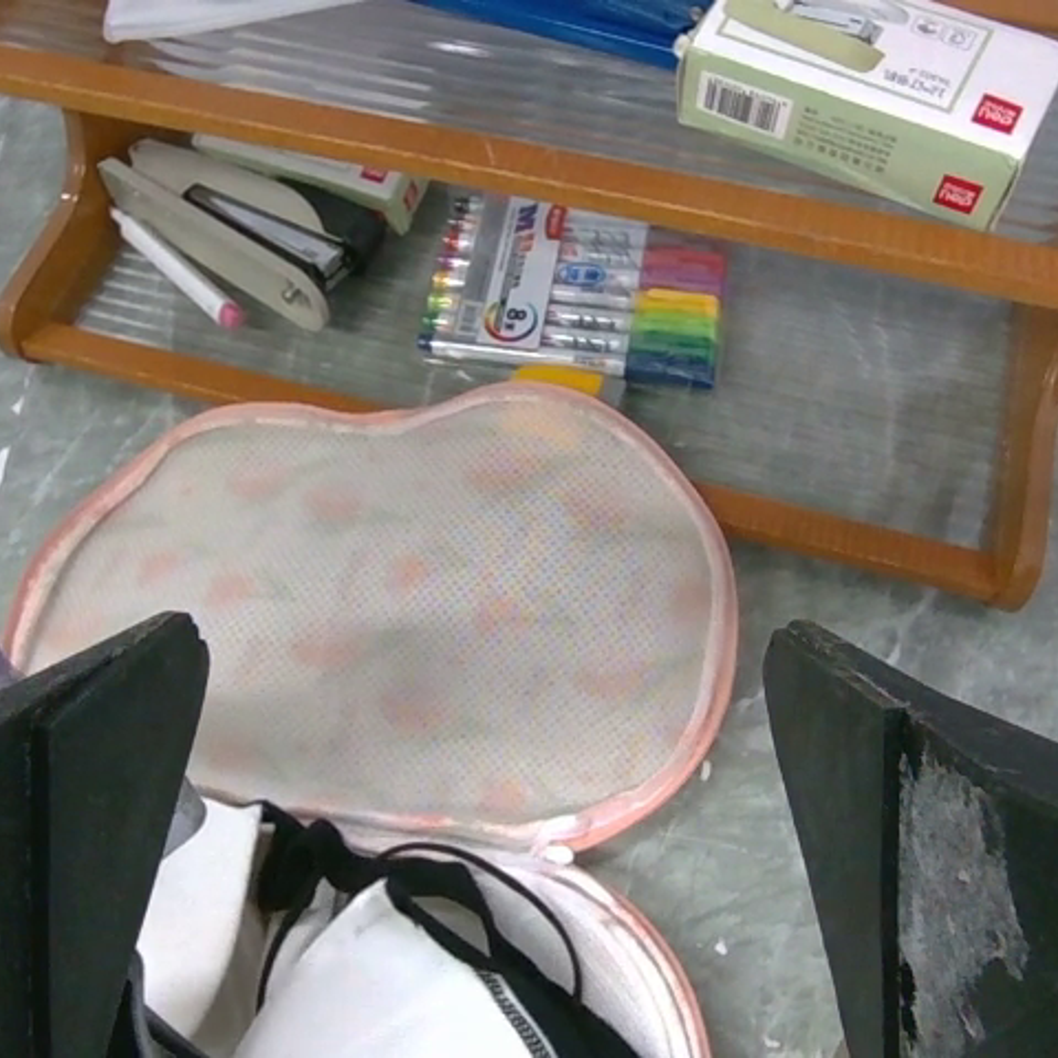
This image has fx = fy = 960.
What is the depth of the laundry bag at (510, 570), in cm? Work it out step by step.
True size ~ 20.8 cm
Edge pixels: (351, 837), (608, 408)
Apparent size = sqrt((608 - 351)**2 + (837 - 408)**2) = 500 px
Distance from the camera = focal length * true size / apparent size = 960 * 20.8 / 500 = 39.9 cm
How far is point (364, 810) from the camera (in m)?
0.395
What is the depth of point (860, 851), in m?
0.108
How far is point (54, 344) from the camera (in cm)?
47.4
